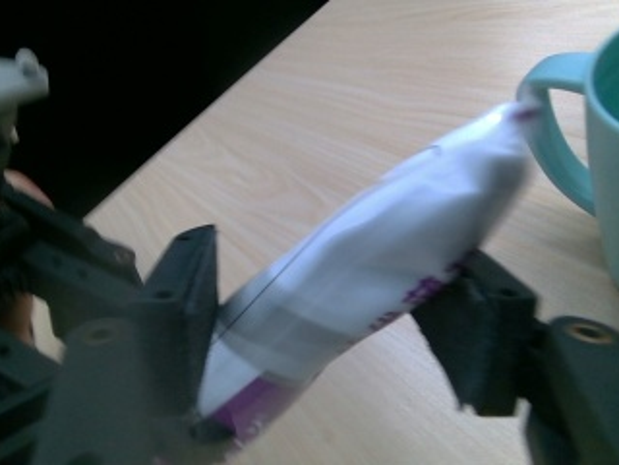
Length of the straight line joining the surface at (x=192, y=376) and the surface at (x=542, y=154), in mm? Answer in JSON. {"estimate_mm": 192}
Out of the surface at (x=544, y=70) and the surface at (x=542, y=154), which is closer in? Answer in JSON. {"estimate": "surface at (x=544, y=70)"}
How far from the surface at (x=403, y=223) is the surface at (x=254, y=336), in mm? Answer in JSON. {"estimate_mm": 42}
